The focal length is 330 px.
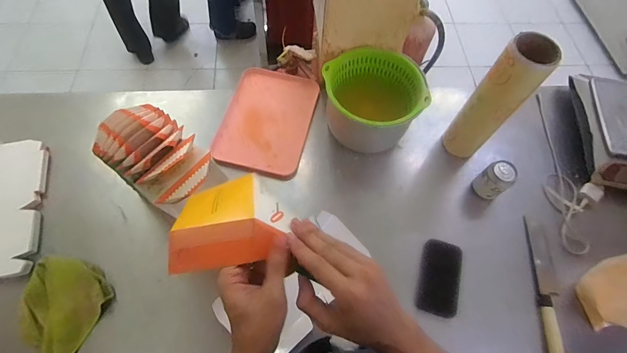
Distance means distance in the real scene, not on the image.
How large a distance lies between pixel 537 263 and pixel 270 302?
2.272 ft

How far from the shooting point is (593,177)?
844 mm

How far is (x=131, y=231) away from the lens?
736mm

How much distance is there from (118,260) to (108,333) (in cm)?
14.3

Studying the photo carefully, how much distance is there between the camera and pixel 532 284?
28.73 inches

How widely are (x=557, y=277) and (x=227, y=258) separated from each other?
77.4 centimetres

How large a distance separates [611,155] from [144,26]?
92.21 inches

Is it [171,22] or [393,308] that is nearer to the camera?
[393,308]

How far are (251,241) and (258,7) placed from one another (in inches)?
60.39

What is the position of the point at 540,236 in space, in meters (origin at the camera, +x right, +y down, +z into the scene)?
(0.541, 0.144, 0.794)

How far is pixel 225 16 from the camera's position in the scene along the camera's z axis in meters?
2.112

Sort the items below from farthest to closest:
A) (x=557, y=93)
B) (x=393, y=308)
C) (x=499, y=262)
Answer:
1. (x=557, y=93)
2. (x=499, y=262)
3. (x=393, y=308)

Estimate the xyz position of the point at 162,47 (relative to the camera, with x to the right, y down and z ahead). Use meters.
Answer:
(-0.986, -0.846, 2.177)

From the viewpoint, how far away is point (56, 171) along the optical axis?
0.804 m

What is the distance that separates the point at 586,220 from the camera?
0.869 meters

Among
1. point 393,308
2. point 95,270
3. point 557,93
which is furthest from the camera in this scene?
point 557,93

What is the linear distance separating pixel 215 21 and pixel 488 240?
2.050 meters

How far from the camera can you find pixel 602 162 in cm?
82.0

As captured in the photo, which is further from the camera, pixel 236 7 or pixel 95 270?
pixel 236 7

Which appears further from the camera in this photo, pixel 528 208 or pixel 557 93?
pixel 557 93

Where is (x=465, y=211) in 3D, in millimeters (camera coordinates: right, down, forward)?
(376, 87, 825)

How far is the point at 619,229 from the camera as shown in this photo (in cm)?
84.6

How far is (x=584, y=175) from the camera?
0.858 metres
